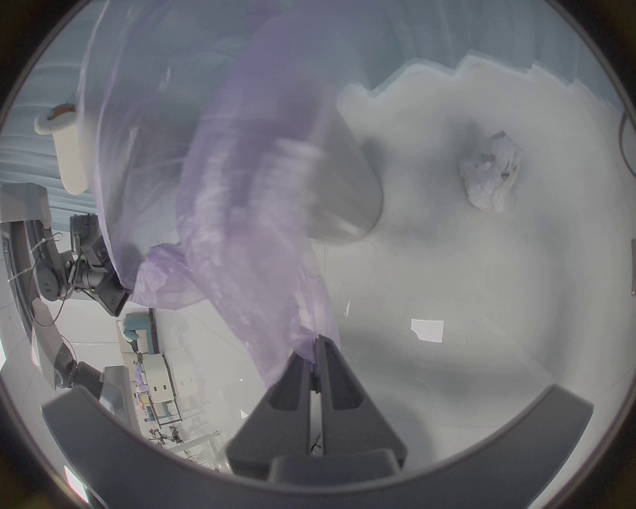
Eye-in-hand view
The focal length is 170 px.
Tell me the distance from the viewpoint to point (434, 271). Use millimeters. That's 250 mm.
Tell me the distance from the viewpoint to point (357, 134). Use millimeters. That's 350 mm.
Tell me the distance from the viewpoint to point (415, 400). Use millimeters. That's 232 mm.
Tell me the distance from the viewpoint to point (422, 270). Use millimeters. That's 262 mm.
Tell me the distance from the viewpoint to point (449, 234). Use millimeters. That's 240 mm.
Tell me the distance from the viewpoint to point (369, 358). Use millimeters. That's 295 mm.
